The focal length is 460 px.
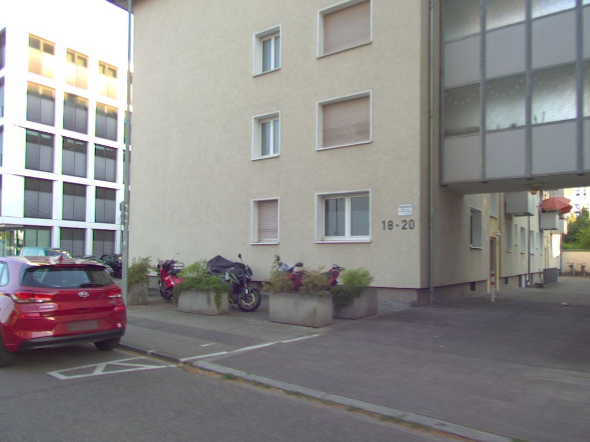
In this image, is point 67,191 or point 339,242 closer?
point 339,242

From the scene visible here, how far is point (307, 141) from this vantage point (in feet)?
46.1

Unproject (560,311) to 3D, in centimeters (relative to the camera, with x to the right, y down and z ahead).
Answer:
(630, 210, 1102)

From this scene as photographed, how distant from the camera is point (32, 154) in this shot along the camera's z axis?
32849 millimetres

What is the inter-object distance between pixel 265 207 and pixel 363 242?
3.87 m

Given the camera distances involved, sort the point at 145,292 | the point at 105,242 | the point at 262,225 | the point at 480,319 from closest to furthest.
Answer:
1. the point at 480,319
2. the point at 145,292
3. the point at 262,225
4. the point at 105,242

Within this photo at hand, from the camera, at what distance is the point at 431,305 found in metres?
12.1

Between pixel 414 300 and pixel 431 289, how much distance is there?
0.87 metres

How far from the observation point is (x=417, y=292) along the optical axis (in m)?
12.0

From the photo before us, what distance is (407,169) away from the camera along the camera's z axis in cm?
1223

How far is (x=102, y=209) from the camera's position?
37.3 m

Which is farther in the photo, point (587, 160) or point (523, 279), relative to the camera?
point (523, 279)

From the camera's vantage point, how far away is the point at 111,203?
3798cm

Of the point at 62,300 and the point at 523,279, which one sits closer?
the point at 62,300

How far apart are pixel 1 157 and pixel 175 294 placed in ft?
85.6

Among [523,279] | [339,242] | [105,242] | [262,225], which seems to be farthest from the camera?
[105,242]

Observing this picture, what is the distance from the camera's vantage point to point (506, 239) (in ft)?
70.2

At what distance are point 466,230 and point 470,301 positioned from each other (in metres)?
2.85

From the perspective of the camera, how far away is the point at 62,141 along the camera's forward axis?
34.9 metres

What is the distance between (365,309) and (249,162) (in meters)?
7.43

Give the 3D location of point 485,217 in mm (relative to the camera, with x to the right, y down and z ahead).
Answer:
(7374, -108, 18002)

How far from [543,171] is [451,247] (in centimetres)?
334

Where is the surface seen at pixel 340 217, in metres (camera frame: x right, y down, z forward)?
(1.35, -0.08, 13.66)
